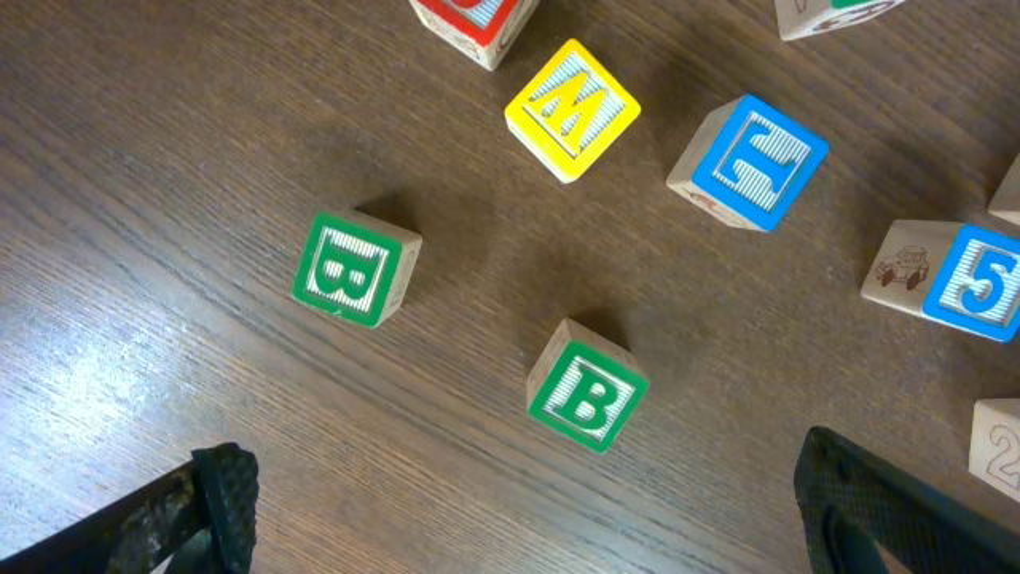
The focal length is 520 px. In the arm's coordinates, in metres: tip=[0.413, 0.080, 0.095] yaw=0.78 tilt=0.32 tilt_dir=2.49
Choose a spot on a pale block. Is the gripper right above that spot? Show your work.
Pale block: at (996, 413)
Where the gripper would land: (520, 339)
Gap right in the picture ≈ 0.172 m
Gap up in the picture ≈ -0.022 m
Picture right, in the arm's axes = (cos(yaw), sin(yaw)) = (cos(0.78), sin(0.78)) = (0.711, 0.703)
Picture up, in the arm's axes = (-sin(yaw), cos(yaw)) = (-0.703, 0.711)
Move = gap right * picture right + gap up * picture up = 0.172 * (0.711, 0.703) + (-0.022) * (-0.703, 0.711) = (0.138, 0.105) m
Target = tip + move = (0.413, 0.080) + (0.138, 0.105) = (0.551, 0.185) m
Length of the move = sqrt(0.138^2 + 0.105^2) = 0.173 m
Lined up (within 0.02 m)? 0.173 >= 0.02, so no
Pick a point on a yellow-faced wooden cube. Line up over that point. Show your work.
Yellow-faced wooden cube: at (571, 112)
Where the gripper would land: (520, 339)
Gap right in the picture ≈ 0.015 m
Gap up in the picture ≈ 0.076 m
Picture right, in the arm's axes = (cos(yaw), sin(yaw)) = (cos(0.78), sin(0.78)) = (0.711, 0.703)
Picture up, in the arm's axes = (-sin(yaw), cos(yaw)) = (-0.703, 0.711)
Move = gap right * picture right + gap up * picture up = 0.015 * (0.711, 0.703) + 0.076 * (-0.703, 0.711) = (-0.043, 0.065) m
Target = tip + move = (0.413, 0.080) + (-0.043, 0.065) = (0.370, 0.145) m
Length of the move = sqrt((-0.043)^2 + 0.065^2) = 0.078 m
Lined up before moving (within 0.02 m)? 0.078 >= 0.02, so no
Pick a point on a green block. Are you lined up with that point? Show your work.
Green block: at (359, 257)
Where the gripper would land: (520, 339)
Gap right in the picture ≈ -0.050 m
Gap up in the picture ≈ 0.033 m
Picture right, in the arm's axes = (cos(yaw), sin(yaw)) = (cos(0.78), sin(0.78)) = (0.711, 0.703)
Picture up, in the arm's axes = (-sin(yaw), cos(yaw)) = (-0.703, 0.711)
Move = gap right * picture right + gap up * picture up = -0.050 * (0.711, 0.703) + 0.033 * (-0.703, 0.711) = (-0.059, -0.012) m
Target = tip + move = (0.413, 0.080) + (-0.059, -0.012) = (0.354, 0.068) m
Length of the move = sqrt((-0.059)^2 + (-0.012)^2) = 0.060 m
Lined up (within 0.02 m)? 0.060 >= 0.02, so no
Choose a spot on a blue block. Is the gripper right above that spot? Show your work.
Blue block: at (756, 169)
Where the gripper would land: (520, 339)
Gap right in the picture ≈ 0.070 m
Gap up in the picture ≈ 0.060 m
Picture right, in the arm's axes = (cos(yaw), sin(yaw)) = (cos(0.78), sin(0.78)) = (0.711, 0.703)
Picture up, in the arm's axes = (-sin(yaw), cos(yaw)) = (-0.703, 0.711)
Move = gap right * picture right + gap up * picture up = 0.070 * (0.711, 0.703) + 0.060 * (-0.703, 0.711) = (0.008, 0.092) m
Target = tip + move = (0.413, 0.080) + (0.008, 0.092) = (0.421, 0.172) m
Length of the move = sqrt(0.008^2 + 0.092^2) = 0.092 m
Lined up (within 0.02 m)? 0.092 >= 0.02, so no
